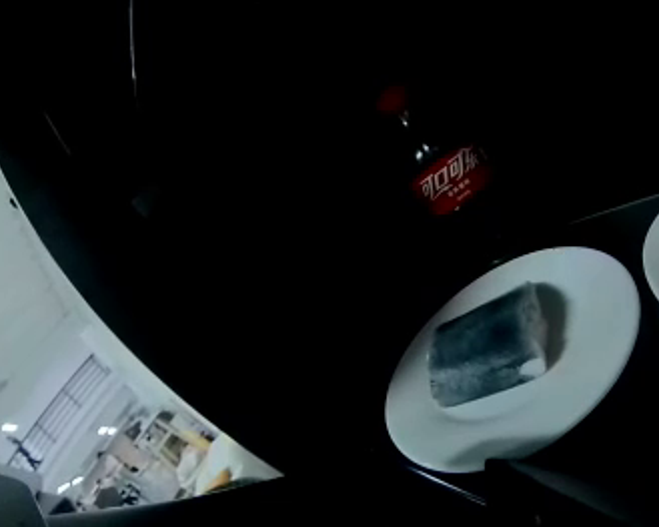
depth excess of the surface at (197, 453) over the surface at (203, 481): 27.5 cm
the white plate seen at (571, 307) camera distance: 10.3 cm
